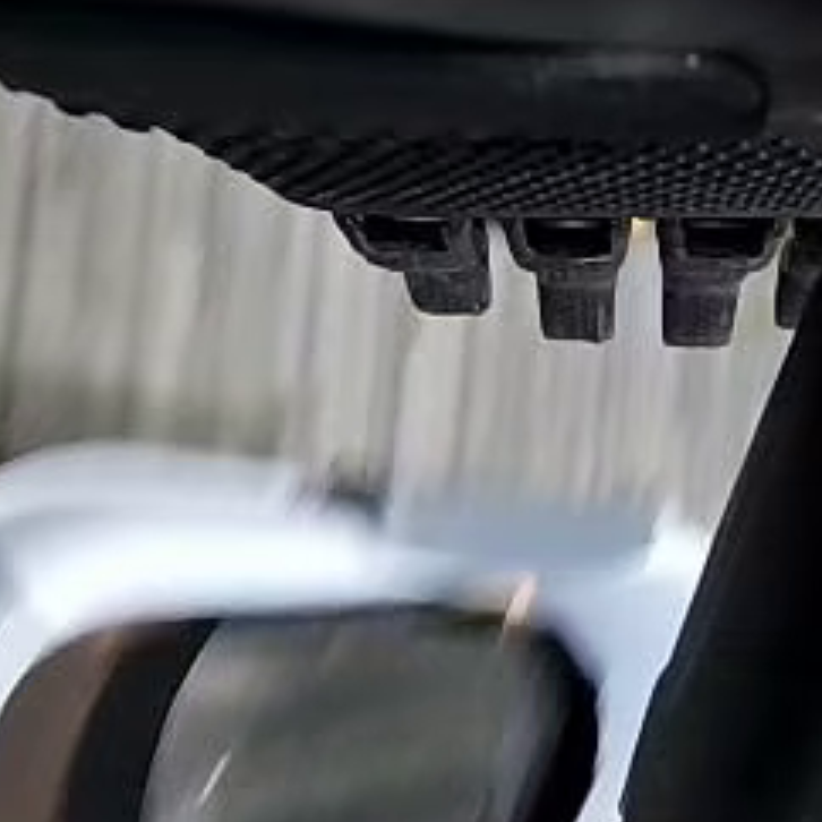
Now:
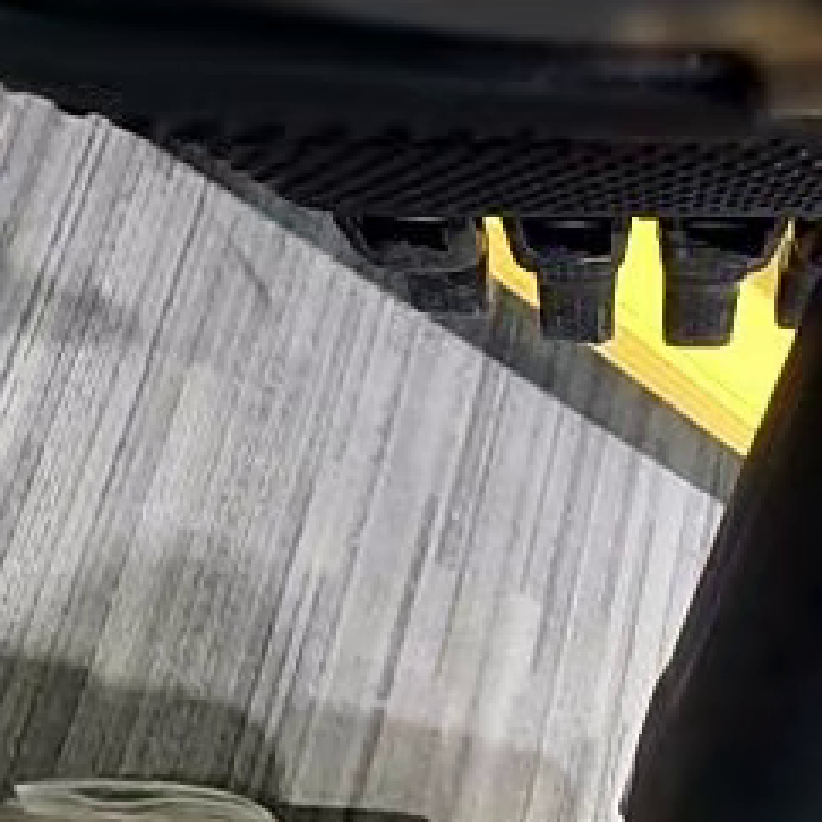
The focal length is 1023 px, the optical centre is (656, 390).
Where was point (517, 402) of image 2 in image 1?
out of view
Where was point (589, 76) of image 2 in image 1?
on the gripper
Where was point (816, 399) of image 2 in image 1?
on the gripper
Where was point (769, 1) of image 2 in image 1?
on the gripper
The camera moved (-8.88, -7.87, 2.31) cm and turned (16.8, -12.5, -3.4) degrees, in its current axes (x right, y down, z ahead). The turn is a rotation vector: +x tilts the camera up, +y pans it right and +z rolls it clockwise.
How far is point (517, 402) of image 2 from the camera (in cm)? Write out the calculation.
Match in image 1: out of view, so can't triangulate
Estimated depth ≈ 79.4 cm
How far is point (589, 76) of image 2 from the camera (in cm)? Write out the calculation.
Match in image 1: it moves with the camera, so can't triangulate
Estimated depth ≈ 5.7 cm
